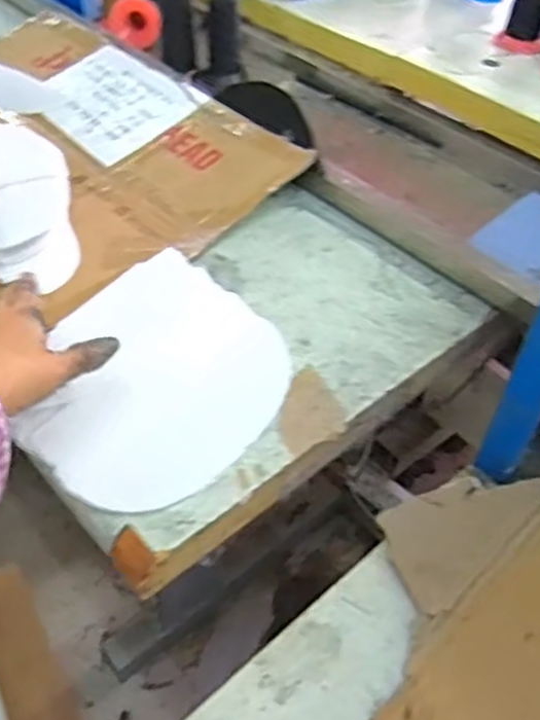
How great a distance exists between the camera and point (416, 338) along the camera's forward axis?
2.184ft

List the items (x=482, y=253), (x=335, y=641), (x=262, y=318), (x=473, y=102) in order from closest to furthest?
(x=335, y=641) < (x=262, y=318) < (x=482, y=253) < (x=473, y=102)

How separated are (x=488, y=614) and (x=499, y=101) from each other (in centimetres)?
57.2

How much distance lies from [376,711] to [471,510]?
6.46 inches

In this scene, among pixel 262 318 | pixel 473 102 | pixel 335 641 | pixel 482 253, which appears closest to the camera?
pixel 335 641

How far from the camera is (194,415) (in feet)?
1.92

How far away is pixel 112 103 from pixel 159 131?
9.2cm

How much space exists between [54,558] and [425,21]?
1.02m

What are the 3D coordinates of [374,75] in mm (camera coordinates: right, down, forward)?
(135, -365, 926)

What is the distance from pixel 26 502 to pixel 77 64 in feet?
2.43

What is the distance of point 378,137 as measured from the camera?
0.88 meters

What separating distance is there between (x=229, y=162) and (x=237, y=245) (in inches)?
4.65

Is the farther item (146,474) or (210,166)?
(210,166)

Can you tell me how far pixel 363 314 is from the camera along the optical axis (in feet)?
2.25

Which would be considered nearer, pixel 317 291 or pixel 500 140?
pixel 317 291

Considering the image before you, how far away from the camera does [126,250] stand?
719 millimetres

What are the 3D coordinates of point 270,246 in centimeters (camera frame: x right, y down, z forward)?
(0.0, -11.6, 74.2)

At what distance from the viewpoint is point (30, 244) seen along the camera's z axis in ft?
2.20

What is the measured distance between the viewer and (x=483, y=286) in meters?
0.71

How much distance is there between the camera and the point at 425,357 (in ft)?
2.13

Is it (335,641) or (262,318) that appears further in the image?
(262,318)

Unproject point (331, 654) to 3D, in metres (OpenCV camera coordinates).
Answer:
(0.042, 0.201, 0.524)

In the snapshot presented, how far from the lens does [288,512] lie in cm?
129.0
